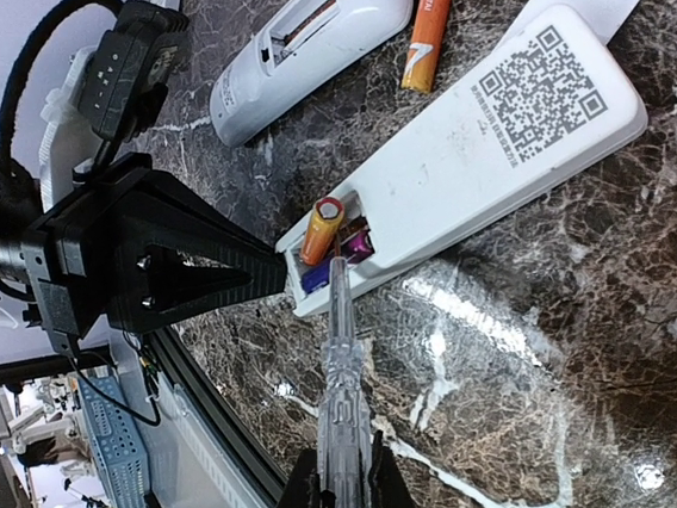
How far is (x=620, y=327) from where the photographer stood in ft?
0.307

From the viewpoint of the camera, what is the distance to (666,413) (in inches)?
3.24

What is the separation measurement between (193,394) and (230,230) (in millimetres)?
244

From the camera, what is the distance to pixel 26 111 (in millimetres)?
481

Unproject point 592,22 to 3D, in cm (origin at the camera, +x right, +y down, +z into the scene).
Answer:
(6.9, -6.4, 8.4)

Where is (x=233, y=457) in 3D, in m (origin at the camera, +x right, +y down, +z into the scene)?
(-0.088, 0.168, 0.303)

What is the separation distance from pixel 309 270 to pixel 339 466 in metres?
0.094

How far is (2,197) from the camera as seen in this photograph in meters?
0.151

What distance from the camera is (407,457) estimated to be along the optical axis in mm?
159

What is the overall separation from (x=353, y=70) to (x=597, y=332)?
13.4 centimetres

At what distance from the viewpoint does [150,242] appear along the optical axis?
0.155 m

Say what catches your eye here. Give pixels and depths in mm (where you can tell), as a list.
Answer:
- orange battery [322,230]: 141 mm
- clear stick [337,364]
- table [592,364]: 100 mm
- remote [485,149]: 97 mm

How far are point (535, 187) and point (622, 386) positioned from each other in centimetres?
6.3

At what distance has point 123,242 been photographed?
0.500 ft

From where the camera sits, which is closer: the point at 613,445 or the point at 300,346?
the point at 613,445

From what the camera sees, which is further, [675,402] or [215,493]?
[215,493]

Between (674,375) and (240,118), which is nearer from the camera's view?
(674,375)

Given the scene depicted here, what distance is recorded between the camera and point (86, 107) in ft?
0.422
